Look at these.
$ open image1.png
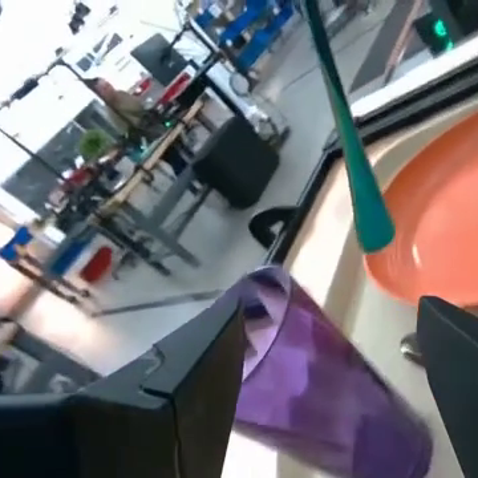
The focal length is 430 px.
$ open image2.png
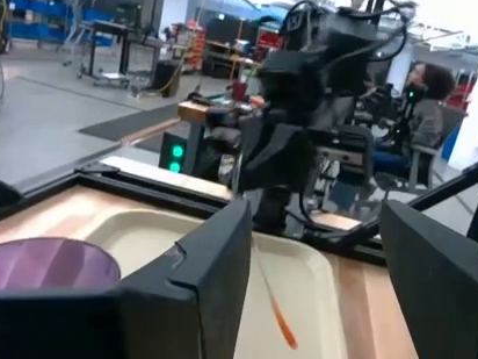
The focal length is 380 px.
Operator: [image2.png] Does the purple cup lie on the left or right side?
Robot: Left.
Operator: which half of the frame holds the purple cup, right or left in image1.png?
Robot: Right.
